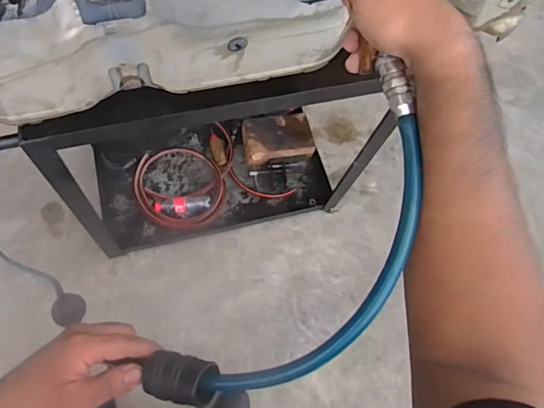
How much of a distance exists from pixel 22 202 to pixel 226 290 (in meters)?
0.820

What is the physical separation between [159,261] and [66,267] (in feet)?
1.122

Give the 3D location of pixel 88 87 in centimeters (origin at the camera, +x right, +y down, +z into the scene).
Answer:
(-29.8, -18.8, 66.7)

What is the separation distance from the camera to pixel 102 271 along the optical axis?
1512mm

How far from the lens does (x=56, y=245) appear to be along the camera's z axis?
60.56 inches

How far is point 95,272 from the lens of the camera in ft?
4.960

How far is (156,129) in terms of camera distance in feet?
5.036

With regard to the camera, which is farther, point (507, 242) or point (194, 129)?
point (194, 129)

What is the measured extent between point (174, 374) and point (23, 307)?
4.617 ft

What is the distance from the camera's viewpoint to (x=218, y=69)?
0.702 meters

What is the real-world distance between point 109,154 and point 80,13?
1024 mm

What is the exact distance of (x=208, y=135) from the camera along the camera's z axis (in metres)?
1.561

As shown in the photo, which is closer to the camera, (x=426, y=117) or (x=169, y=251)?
(x=426, y=117)

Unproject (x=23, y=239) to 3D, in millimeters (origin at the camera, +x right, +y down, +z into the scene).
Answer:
(-909, 129, 1534)

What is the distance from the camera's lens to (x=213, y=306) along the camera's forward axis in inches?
60.22

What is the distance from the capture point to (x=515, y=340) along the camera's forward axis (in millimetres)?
321

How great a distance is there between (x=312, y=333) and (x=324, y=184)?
0.516 metres

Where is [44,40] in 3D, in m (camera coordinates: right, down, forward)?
(-0.303, -0.217, 0.536)

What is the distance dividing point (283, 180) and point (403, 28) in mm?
1275

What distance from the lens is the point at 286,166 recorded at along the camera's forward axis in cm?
159.3

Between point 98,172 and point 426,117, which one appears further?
point 98,172
